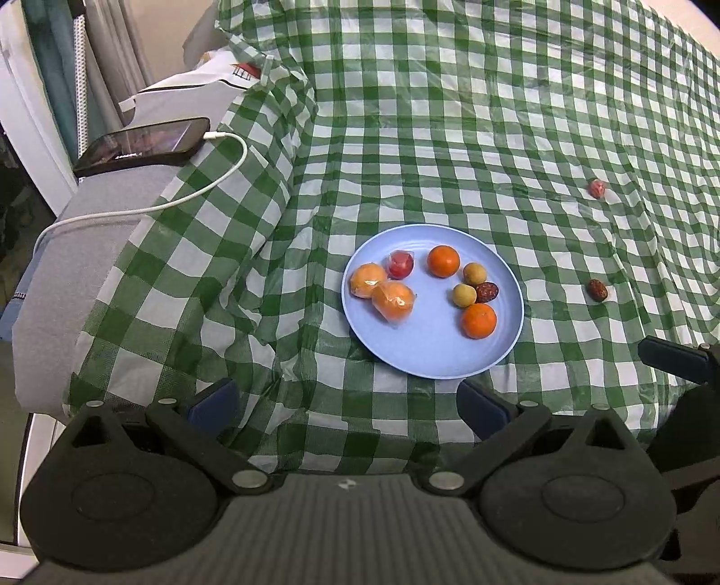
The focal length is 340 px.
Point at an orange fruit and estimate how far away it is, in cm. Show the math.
Position in the image: (478, 321)
Opposite edges: (478, 303), (478, 338)
Span in pixels = 338 − 303 = 35 px
Real span ≈ 3.5 cm
Distance from the camera = focal length × real span / span in pixels = 340 × 3.5 / 35 = 34.0 cm
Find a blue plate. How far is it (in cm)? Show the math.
Position in the image: (428, 346)
Opposite edges: (344, 271), (520, 332)
Span in pixels = √((520 − 344)² + (332 − 271)²) = 186 px
Real span ≈ 19.8 cm
Distance from the camera = focal length × real span / span in pixels = 340 × 19.8 / 186 = 36.2 cm
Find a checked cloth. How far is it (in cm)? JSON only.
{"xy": [478, 119], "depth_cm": 53.5}
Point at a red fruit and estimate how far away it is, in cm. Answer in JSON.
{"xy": [401, 263], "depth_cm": 36.7}
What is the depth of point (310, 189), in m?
0.47
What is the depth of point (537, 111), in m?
0.52
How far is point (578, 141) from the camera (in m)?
0.51
